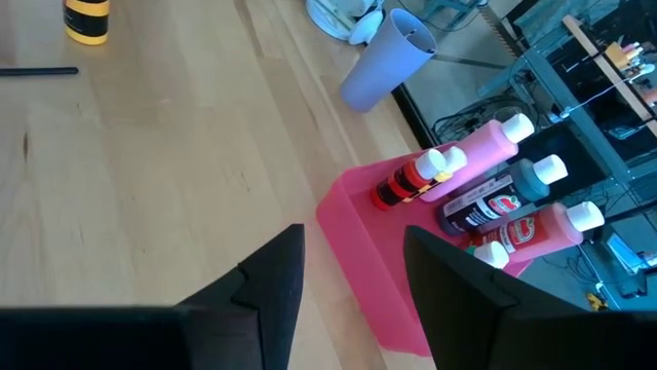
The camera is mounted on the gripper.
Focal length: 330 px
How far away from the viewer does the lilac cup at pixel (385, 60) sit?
42.4 centimeters.

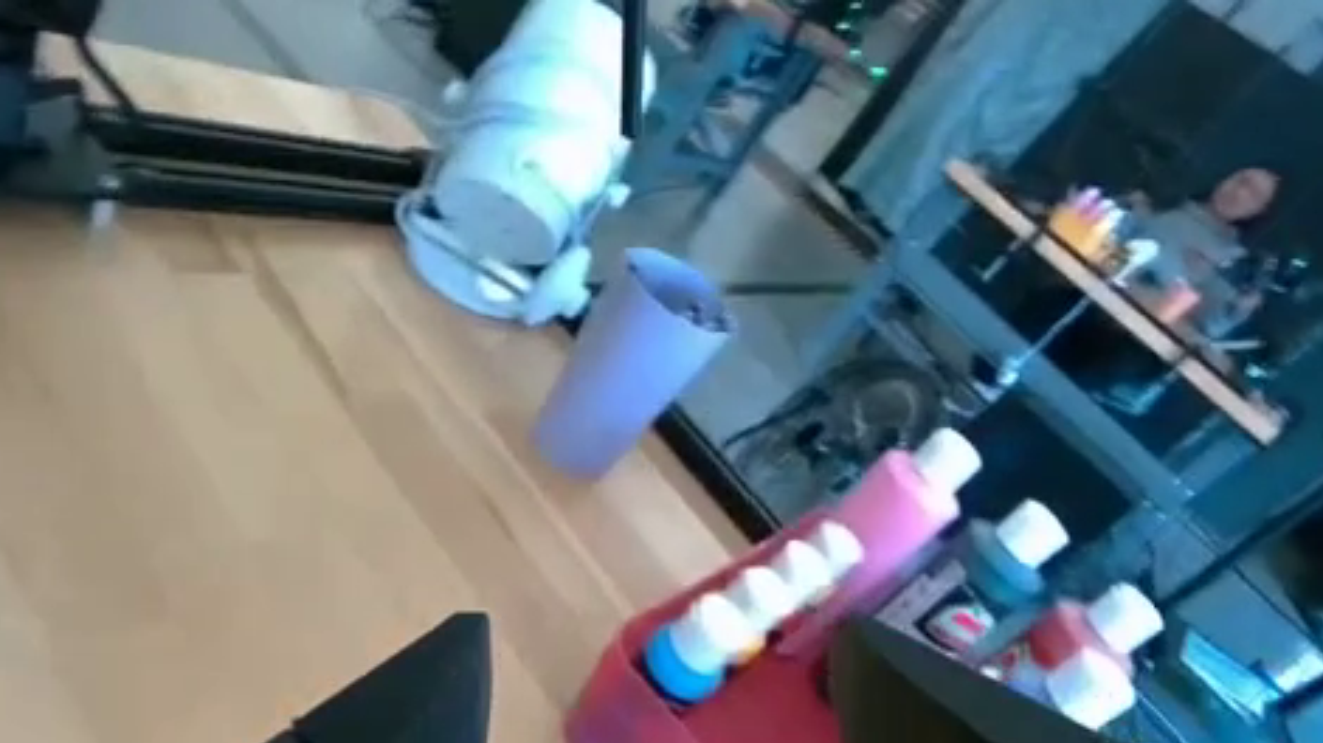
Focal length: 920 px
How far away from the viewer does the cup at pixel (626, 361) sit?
51.9 centimeters.

